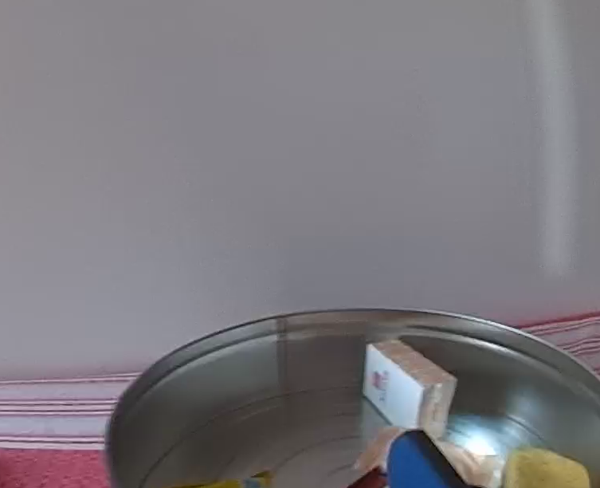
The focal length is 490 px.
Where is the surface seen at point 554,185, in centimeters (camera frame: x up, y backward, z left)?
(6.5, -45.8, -26.8)

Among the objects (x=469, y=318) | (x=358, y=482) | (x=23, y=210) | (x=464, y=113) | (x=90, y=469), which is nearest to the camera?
(x=358, y=482)

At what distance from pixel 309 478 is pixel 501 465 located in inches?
4.40

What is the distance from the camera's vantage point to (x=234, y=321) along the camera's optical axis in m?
0.415

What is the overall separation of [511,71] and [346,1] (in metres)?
0.174

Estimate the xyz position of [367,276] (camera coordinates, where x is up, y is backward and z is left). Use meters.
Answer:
(-0.028, -0.432, -0.061)

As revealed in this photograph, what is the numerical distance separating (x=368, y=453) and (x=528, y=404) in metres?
0.116

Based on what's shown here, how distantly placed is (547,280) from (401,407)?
0.281 meters

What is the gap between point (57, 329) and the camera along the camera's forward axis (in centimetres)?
38.5

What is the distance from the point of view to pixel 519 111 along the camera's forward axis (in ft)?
1.425

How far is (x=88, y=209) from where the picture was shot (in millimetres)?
371

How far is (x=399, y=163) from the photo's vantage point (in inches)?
16.44

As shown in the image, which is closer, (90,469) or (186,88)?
(90,469)

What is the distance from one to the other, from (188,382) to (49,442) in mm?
114

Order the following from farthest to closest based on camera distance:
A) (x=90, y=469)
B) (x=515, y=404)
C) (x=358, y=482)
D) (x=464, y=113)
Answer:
(x=464, y=113) > (x=515, y=404) > (x=90, y=469) > (x=358, y=482)

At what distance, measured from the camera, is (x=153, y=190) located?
14.94 inches

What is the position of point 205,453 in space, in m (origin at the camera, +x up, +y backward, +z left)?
(-0.127, -0.273, 0.054)

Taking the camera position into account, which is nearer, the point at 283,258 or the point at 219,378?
the point at 219,378

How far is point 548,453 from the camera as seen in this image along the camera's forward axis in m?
0.225

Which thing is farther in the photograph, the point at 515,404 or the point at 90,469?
the point at 515,404

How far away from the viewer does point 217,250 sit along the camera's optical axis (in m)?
0.400

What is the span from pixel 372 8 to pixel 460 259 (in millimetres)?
237

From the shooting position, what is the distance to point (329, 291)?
42.7 centimetres
